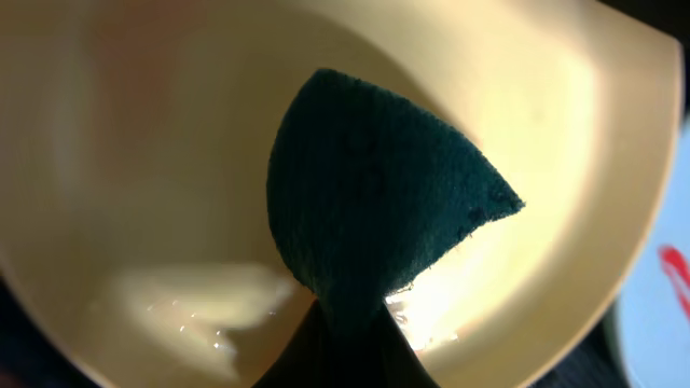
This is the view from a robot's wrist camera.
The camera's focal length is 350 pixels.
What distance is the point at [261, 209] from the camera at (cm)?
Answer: 11.2cm.
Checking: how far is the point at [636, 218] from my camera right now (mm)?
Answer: 135mm.
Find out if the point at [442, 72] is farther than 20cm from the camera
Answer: No.
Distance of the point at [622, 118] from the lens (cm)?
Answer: 12.9cm.
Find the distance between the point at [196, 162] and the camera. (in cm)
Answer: 10.5cm.
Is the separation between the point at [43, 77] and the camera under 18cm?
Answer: Yes.
